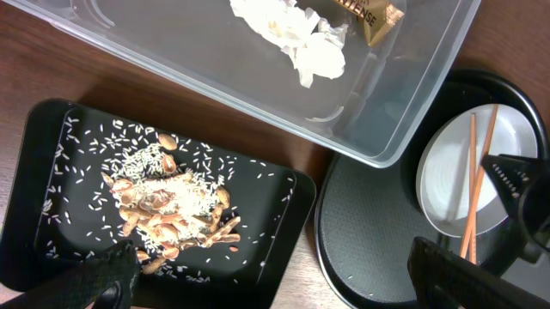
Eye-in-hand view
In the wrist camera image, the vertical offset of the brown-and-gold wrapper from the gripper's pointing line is 7.5 cm up.
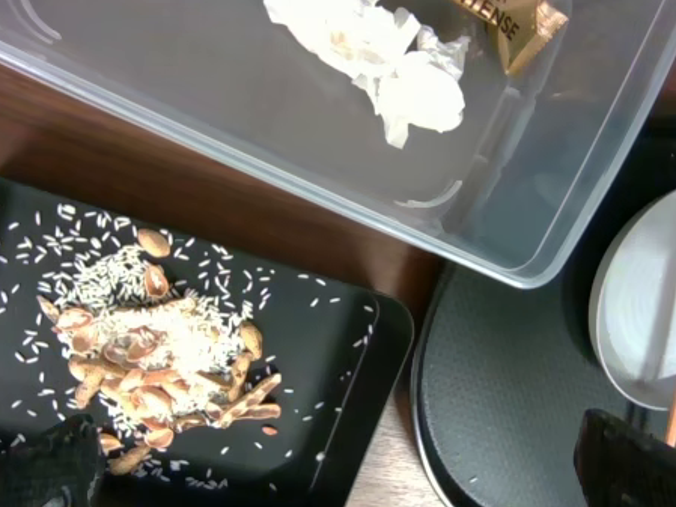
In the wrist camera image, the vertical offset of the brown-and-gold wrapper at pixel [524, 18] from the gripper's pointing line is 7.7 cm up.
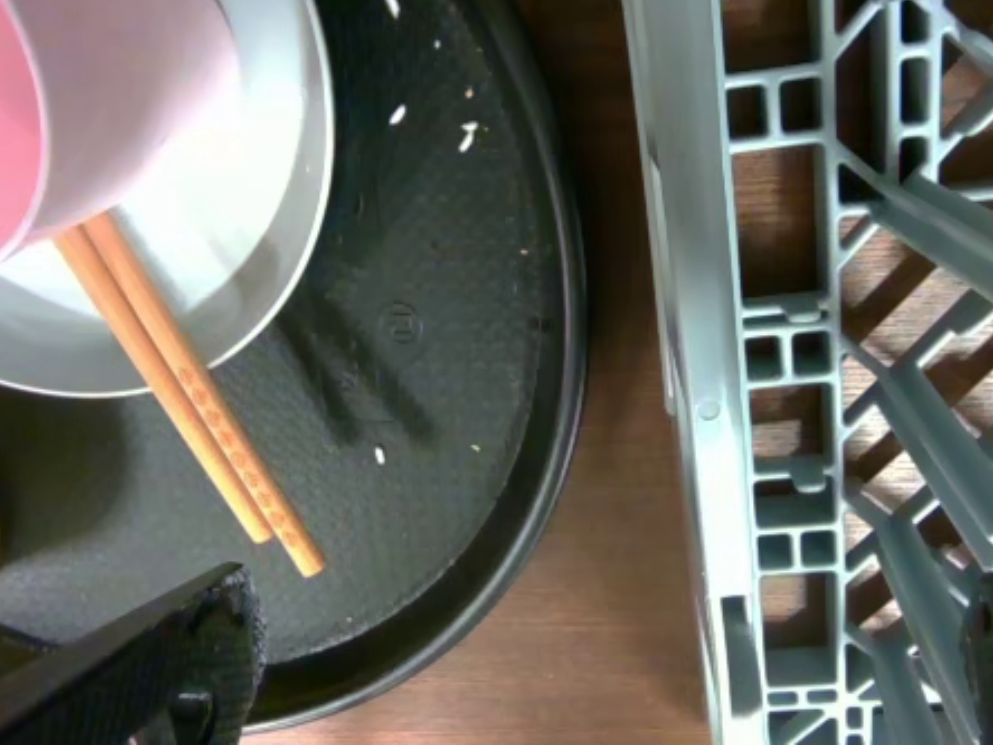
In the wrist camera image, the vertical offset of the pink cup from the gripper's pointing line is 6.6 cm up.
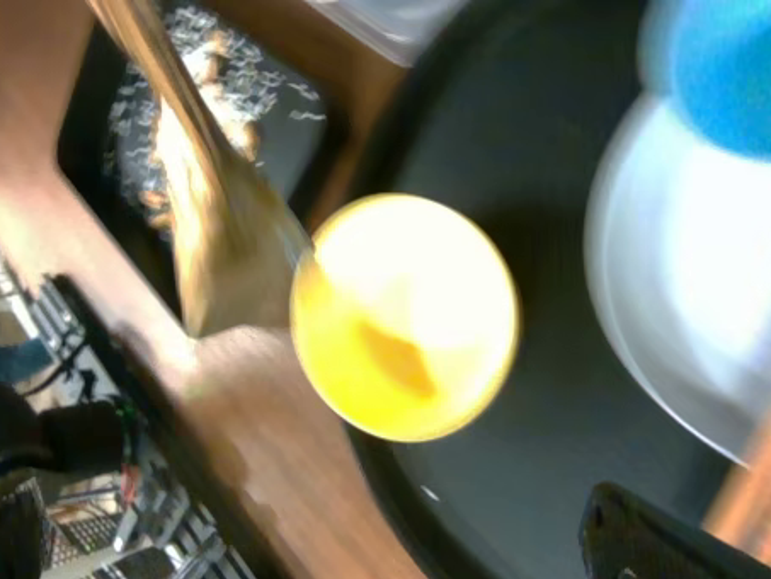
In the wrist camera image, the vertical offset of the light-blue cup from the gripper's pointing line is 7.0 cm up.
